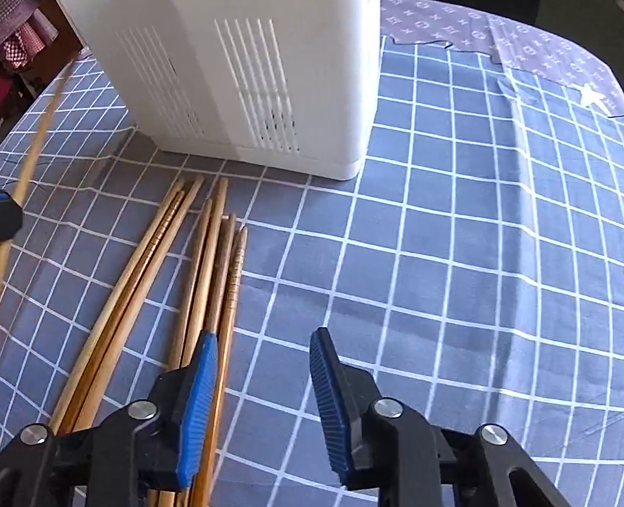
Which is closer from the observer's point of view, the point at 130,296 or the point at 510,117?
the point at 130,296

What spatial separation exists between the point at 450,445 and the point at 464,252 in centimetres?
11.1

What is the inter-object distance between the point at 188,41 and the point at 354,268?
0.124 m

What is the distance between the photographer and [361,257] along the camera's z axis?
170 millimetres

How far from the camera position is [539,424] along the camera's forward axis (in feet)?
0.417

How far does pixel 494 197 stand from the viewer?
179 millimetres

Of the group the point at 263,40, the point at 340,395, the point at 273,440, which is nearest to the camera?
the point at 340,395

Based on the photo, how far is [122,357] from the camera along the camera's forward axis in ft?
0.508

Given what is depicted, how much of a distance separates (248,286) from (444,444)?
11.7 centimetres

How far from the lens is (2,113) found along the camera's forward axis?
90.5cm

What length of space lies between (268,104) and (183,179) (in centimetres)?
7.8

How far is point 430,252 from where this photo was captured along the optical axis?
0.168 metres

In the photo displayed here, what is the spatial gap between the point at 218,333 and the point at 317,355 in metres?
0.067

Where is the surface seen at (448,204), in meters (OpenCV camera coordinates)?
(0.072, -0.025, 0.180)

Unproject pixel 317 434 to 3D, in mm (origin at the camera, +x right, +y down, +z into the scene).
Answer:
(4, 74, 136)

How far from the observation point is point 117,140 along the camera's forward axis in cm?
22.4

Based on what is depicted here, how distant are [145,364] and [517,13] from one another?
3.812 ft

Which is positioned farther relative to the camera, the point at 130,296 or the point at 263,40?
the point at 130,296

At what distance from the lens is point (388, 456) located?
67 mm

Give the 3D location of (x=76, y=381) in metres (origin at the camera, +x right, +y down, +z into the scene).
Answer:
(-0.116, 0.065, 0.145)

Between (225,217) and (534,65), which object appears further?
(534,65)

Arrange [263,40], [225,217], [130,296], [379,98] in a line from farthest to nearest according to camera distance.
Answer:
[379,98] > [225,217] > [130,296] > [263,40]

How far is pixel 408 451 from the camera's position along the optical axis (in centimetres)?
6.5
